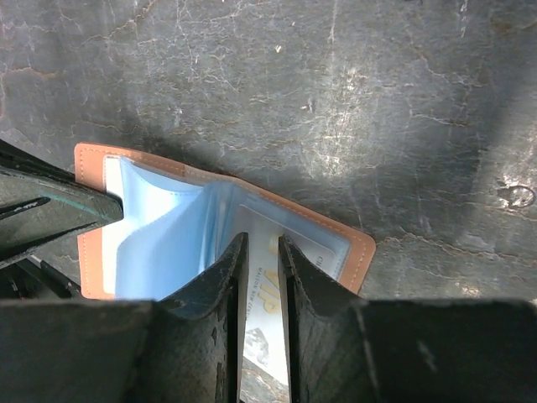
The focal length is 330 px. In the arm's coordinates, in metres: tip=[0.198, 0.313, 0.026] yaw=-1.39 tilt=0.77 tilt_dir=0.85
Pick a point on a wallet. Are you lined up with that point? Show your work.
Wallet: at (183, 210)
Going straight down, the gripper lands at: (273, 233)
Offset right in the picture ≈ -0.042 m
Offset up in the picture ≈ 0.010 m
Picture right, in the arm's axes = (cos(yaw), sin(yaw)) = (cos(-1.39), sin(-1.39)) = (0.180, -0.984)
Picture up, in the arm's axes = (-sin(yaw), cos(yaw)) = (0.984, 0.180)
Move = offset right × picture right + offset up × picture up = -0.042 × (0.180, -0.984) + 0.010 × (0.984, 0.180) = (0.002, 0.043) m
Target = tip + move = (0.198, 0.313) + (0.002, 0.043) = (0.200, 0.356) m
Length of the move = √(0.002² + 0.043²) = 0.043 m
Lined up (within 0.02 m)? 0.043 ≥ 0.02, so no
